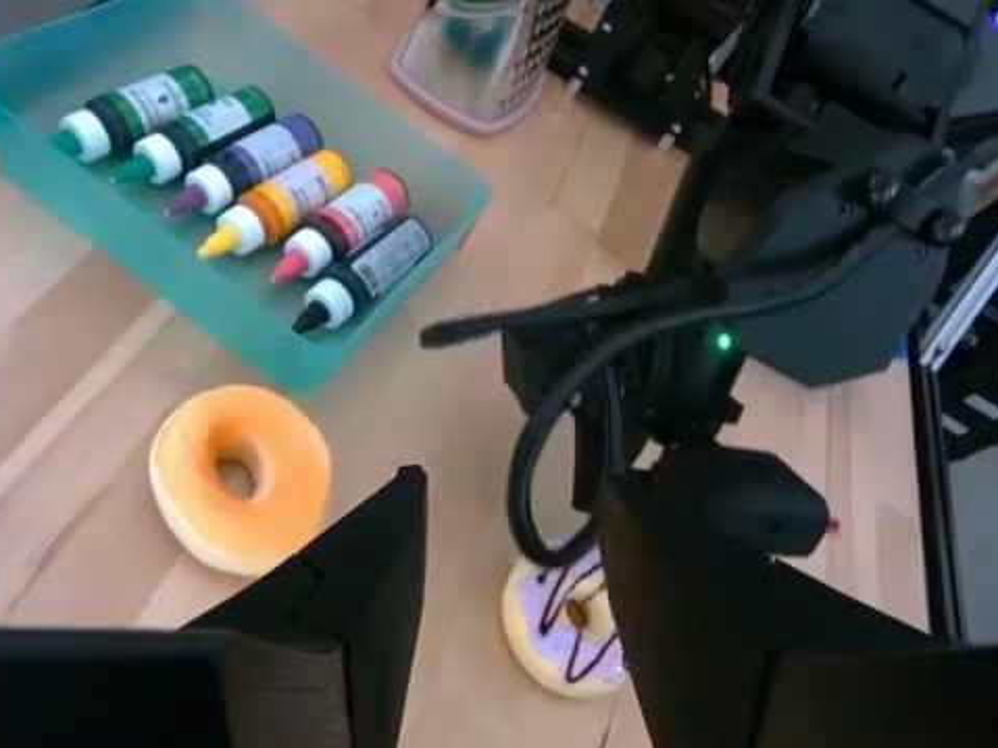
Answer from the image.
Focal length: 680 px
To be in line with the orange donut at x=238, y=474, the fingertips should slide 12 centimeters to the left.
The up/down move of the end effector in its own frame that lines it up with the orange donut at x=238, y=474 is 11 centimeters down.
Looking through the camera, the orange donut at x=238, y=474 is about 34 centimeters away.
